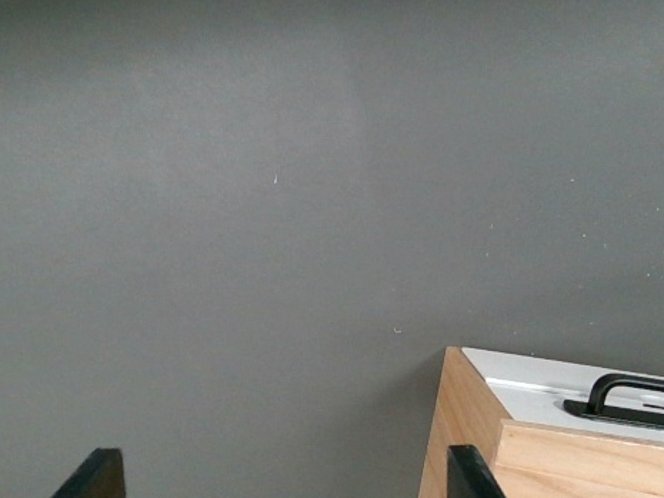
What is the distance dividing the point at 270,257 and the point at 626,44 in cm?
41.6

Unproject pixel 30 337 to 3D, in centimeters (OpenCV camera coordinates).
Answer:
(-32.9, 9.7, 59.1)

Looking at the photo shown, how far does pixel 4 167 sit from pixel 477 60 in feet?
1.639

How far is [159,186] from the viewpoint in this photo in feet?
1.890

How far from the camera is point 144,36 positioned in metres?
0.563

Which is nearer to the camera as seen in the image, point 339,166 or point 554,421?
point 554,421

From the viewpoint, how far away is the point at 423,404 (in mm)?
594

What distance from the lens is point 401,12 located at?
560 mm

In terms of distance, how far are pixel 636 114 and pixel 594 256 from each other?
0.147 m

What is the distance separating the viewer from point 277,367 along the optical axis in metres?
0.592

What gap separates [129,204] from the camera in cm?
57.8

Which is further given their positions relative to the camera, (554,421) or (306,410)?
(306,410)

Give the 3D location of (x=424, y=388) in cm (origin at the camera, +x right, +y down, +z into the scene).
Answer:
(10.0, 15.1, 59.2)

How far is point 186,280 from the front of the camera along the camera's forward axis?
23.01 inches

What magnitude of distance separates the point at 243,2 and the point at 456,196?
290mm

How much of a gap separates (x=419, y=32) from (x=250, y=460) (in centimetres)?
48.5

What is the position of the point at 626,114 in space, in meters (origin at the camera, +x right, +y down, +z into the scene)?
(0.297, -0.135, 0.567)

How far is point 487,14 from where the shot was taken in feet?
1.836

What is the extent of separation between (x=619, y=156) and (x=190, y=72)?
17.48 inches

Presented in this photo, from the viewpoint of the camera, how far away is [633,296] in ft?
1.909
